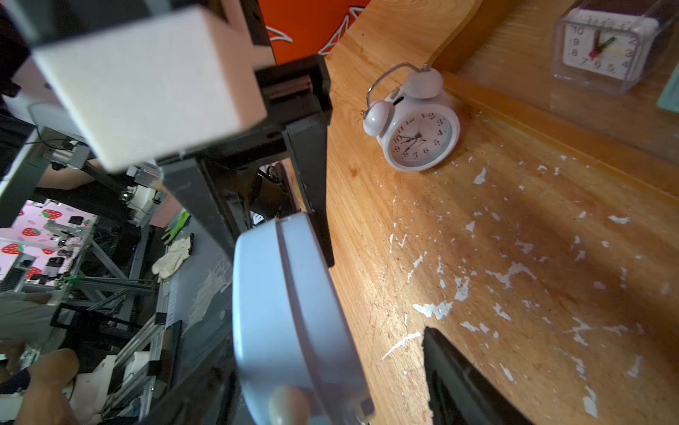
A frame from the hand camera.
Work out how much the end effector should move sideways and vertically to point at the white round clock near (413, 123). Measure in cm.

8.2 centimetres to the right; 5.1 centimetres up.

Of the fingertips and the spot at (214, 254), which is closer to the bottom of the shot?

The fingertips.

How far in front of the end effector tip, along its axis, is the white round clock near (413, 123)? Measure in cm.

19.2 centimetres.

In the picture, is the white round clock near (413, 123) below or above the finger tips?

Above.

